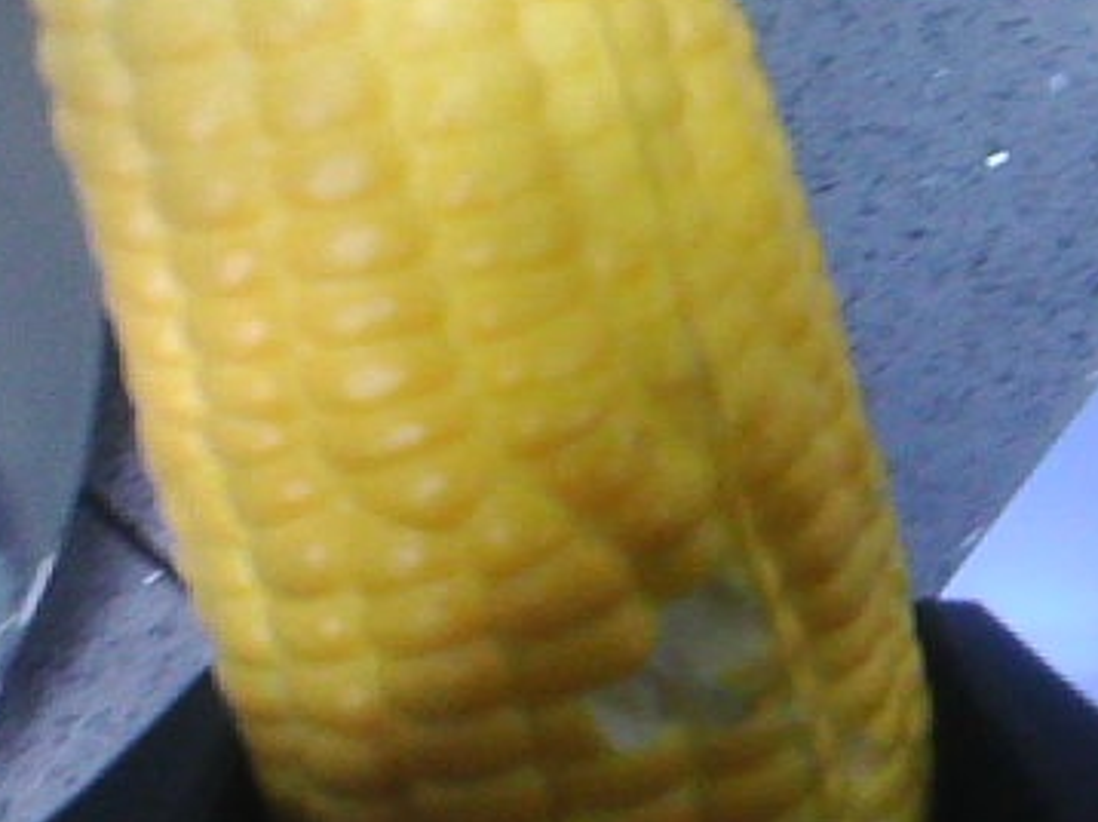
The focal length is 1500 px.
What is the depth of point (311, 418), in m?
0.08
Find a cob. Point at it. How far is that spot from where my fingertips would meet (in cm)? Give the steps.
Where the fingertips would meet: pixel (614, 704), depth ≈ 12.0 cm
Cob: pixel (510, 449), depth ≈ 8.3 cm
Ahead = object depth − fingertip depth = 8.3 − 12.0 = -3.7 cm
Right of the fingertips ≈ -0.6 cm
Down from the fingertips ≈ -2.3 cm
Straight-line distance = √(ahead² + right² + down²) = √((-3.7)² + (-0.6)² + (-2.3)²) = 4.4 cm
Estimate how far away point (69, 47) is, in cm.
8.3
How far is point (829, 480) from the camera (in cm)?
9.2
